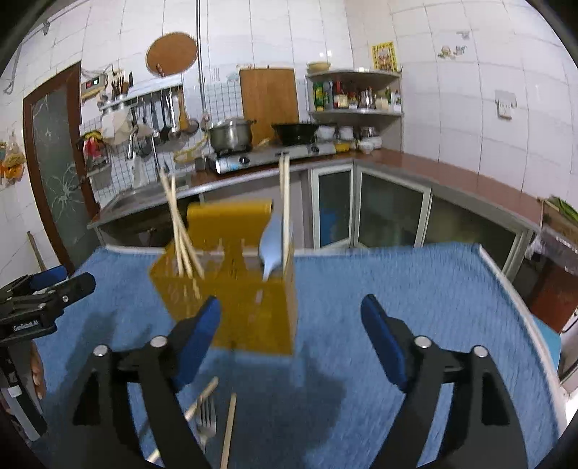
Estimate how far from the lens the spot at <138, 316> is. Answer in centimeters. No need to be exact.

Approximately 30cm

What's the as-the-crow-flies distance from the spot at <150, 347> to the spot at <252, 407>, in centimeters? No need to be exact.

Approximately 19cm

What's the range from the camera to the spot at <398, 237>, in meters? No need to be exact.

Approximately 1.16m

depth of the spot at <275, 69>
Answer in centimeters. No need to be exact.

Approximately 131cm

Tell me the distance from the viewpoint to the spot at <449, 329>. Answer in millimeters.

Approximately 236mm

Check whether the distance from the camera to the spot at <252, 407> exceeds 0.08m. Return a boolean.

True

